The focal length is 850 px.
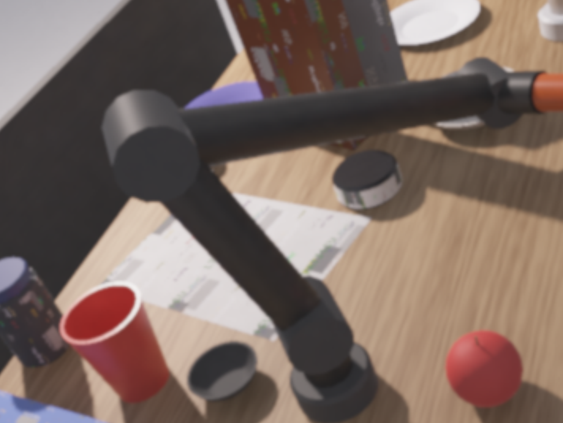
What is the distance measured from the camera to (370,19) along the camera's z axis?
114.8 centimetres

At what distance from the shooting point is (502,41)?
1267 mm

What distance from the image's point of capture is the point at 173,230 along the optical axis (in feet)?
3.772

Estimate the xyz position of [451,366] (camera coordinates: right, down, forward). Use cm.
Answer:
(15.0, 13.7, 74.2)

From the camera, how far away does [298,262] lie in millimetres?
1010

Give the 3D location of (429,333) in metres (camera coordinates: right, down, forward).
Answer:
(0.149, 0.123, 0.852)

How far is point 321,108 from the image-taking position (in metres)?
0.745

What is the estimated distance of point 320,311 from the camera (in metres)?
0.742

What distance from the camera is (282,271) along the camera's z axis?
2.346ft

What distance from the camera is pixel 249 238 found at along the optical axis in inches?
27.04

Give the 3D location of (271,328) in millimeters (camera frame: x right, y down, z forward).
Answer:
(-11, 128, 934)

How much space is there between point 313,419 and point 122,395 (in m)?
0.223

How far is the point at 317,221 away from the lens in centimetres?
106.2
